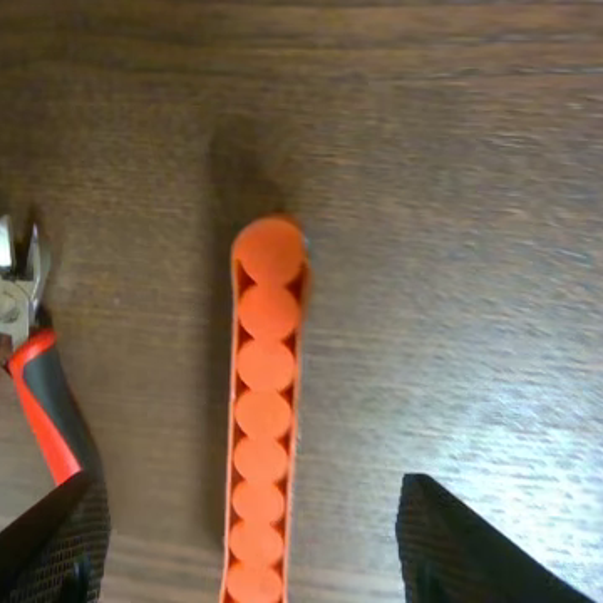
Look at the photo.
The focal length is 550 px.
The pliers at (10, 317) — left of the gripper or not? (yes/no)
yes
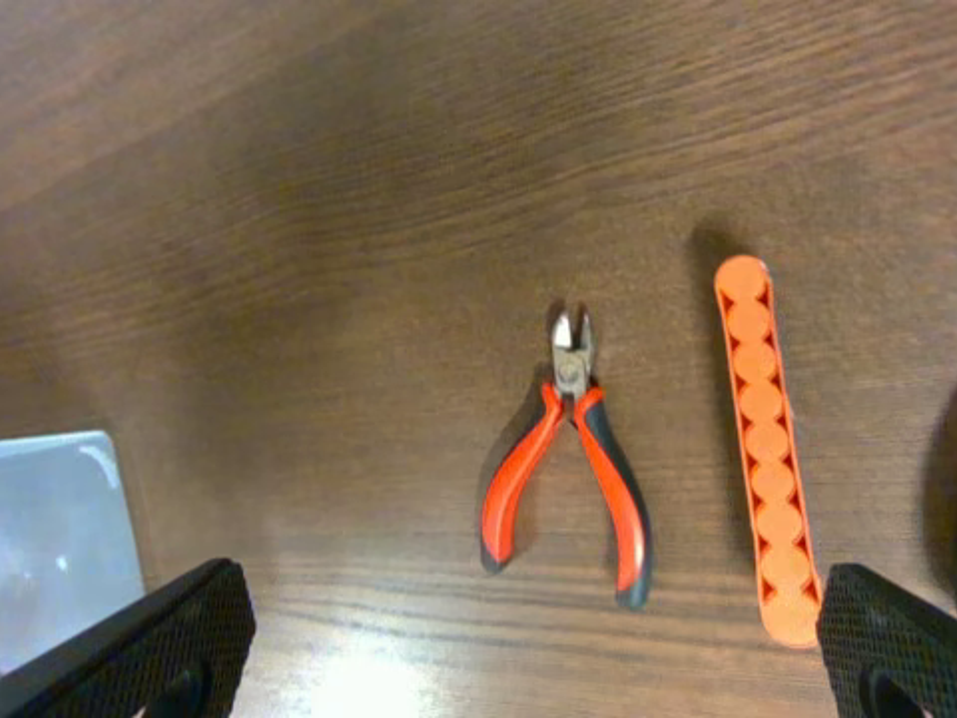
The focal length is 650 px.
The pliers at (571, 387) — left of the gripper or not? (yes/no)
no
